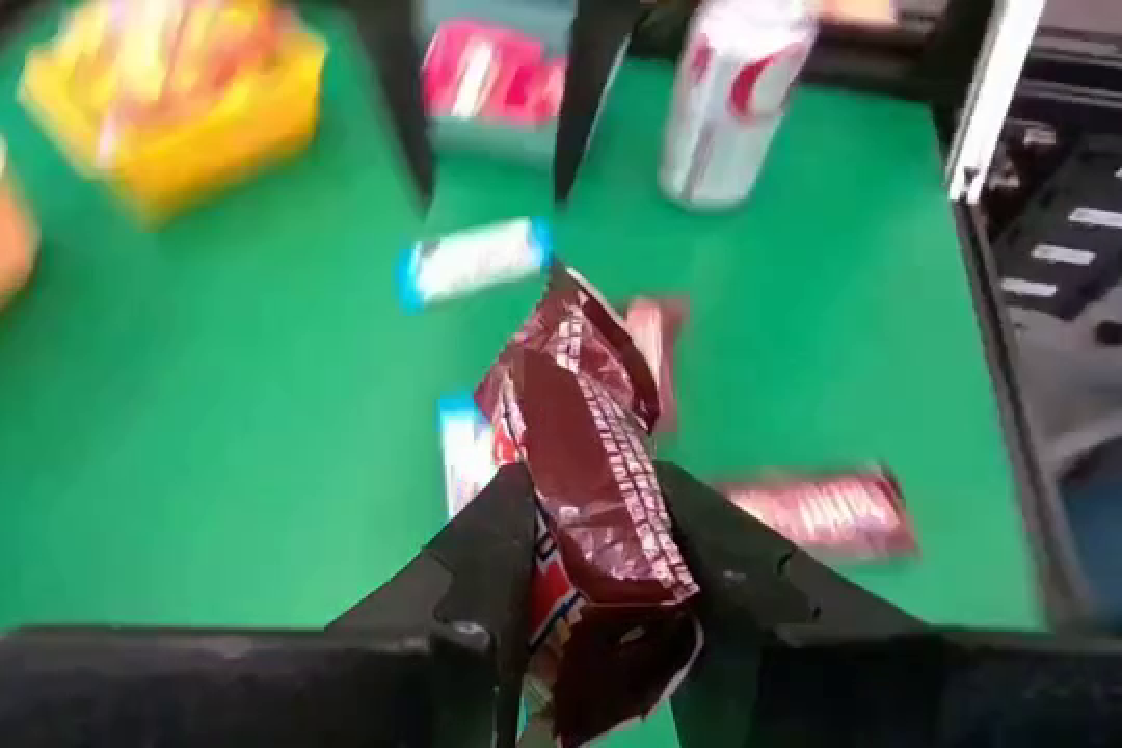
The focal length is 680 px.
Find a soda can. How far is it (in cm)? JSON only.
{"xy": [751, 34], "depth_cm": 34.5}
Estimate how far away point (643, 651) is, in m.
0.079
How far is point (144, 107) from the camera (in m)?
0.409
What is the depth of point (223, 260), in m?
0.407
